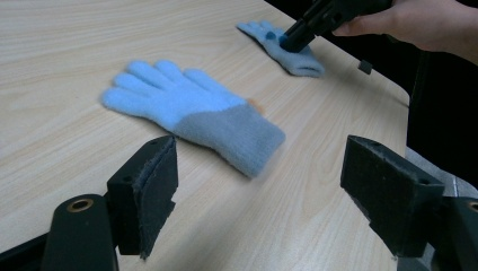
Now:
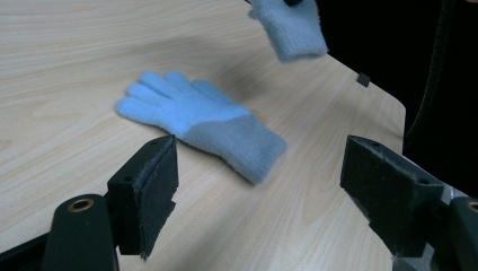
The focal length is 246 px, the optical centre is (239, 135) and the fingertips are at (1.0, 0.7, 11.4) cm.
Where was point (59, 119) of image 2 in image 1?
[38, 111]
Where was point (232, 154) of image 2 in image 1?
[226, 146]
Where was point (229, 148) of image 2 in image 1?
[222, 140]
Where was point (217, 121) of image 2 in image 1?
[210, 111]
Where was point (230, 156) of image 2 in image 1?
[224, 148]
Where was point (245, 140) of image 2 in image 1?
[240, 131]
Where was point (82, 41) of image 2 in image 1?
[66, 28]
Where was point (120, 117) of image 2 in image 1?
[105, 109]
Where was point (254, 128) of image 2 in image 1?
[250, 118]
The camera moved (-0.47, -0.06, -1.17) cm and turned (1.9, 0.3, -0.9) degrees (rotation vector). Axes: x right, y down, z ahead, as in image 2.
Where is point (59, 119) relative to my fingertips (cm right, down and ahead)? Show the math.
Same point in image 1: (38, 111)
Lens distortion: small
With the camera's turn undone = (38, 111) rotated by (-1.9, -0.3, 0.9) degrees = (37, 116)
Disparity in x = 37 − 59 = -22 px
Pixels from centre = 37 − 239 = -202 px
Depth = (focal length × move right − pixels from centre × move ahead) / disparity = (246 × (-0.47) − (-202) × (-1.17)) / (-22) = (-115.62 − 236.34) / (-22) = -351.96 / (-22) = 16.0 cm
Right of the camera ≈ -11.9 cm
Down from the camera ≈ -1.1 cm
From the fingertips = (right, down, depth) − fingertips = (-11.9, -1.1, 16.0) − (1.0, 0.7, 11.4) = (-12.9, -1.8, 4.6) cm
Between the fingers? no
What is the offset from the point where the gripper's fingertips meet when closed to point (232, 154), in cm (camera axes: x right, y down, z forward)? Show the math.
Same point in image 1: (226, 146)
Lens distortion: small
With the camera's turn undone = (226, 146) rotated by (-1.9, -0.3, 0.9) degrees = (224, 154)
Disparity in x = 224 − 232 = -8 px, too small to triangulate
Depth ≈ 17.3 cm
Right of the camera = (x − centre x) × depth / focal length = (232 − 239) × 17.3 / 246 = -0.5 cm
Down from the camera = (y − centre y) × depth / focal length = (154 − 135) × 17.3 / 246 = 1.3 cm
From the fingertips = (right, down, depth) − fingertips = (-0.5, 1.3, 17.3) − (1.0, 0.7, 11.4) = (-1.5, 0.6, 5.9) cm
Between the fingers? no
